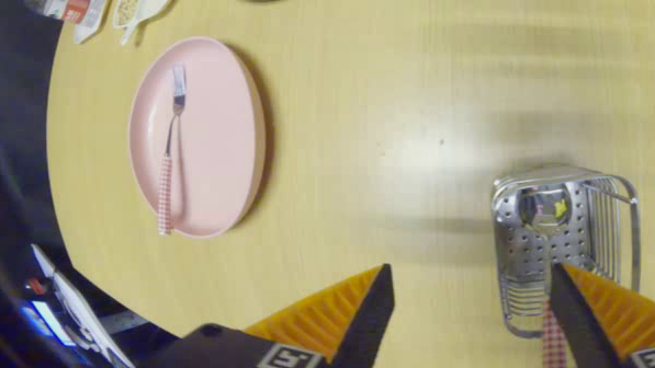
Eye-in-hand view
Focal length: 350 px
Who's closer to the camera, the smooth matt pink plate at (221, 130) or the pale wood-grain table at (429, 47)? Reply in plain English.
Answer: The pale wood-grain table sits closer.
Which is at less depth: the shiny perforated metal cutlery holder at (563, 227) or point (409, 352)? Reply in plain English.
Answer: I'd say the shiny perforated metal cutlery holder at (563, 227).
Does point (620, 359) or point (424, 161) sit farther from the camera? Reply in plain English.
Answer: point (424, 161)
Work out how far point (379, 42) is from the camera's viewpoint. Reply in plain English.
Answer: Looks like 0.277 m.
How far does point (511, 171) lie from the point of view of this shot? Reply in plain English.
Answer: Approximately 0.244 m.
